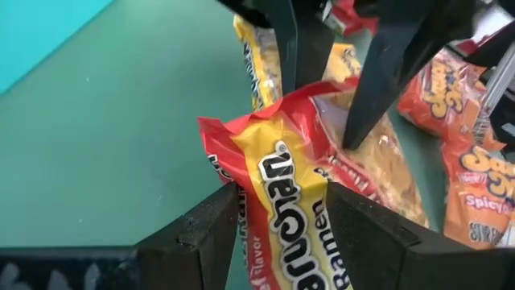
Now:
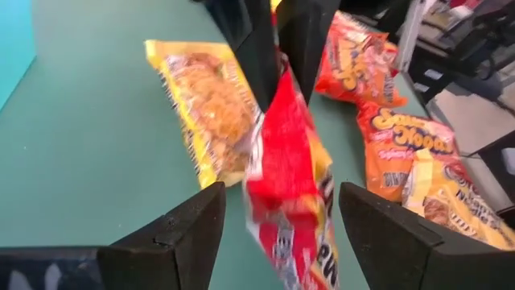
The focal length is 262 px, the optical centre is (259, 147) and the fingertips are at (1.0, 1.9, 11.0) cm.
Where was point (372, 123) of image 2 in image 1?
[462, 161]
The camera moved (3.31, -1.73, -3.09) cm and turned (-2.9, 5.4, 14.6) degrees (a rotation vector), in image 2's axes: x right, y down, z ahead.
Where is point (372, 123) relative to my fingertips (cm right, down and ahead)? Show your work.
In image 1: (462, 161)
Lens distortion: small
With the camera's turn undone = (462, 161) rotated by (2.9, -5.4, -14.6) degrees = (421, 102)
Parallax in x = 421 - 372 = 49 px
Pixels from centre = 421 - 259 = 162 px
Depth = (focal length * move right - pixels from centre * move ahead) / parallax = (262 * 3.31 - 162 * (-3.09)) / 49 = (867.22 - (-500.58)) / 49 = 1367.8 / 49 = 27.9 cm
Right of the camera = (x - centre x) * depth / focal length = (372 - 259) * 27.9 / 262 = 12.0 cm
Down from the camera = (y - centre y) * depth / focal length = (123 - 147) * 27.9 / 262 = -2.6 cm
From the fingertips = (right, down, depth) - fingertips = (12.0, -2.6, 27.9) - (1.0, 1.9, 11.0) = (11.0, -4.5, 16.9) cm
Between the fingers? no
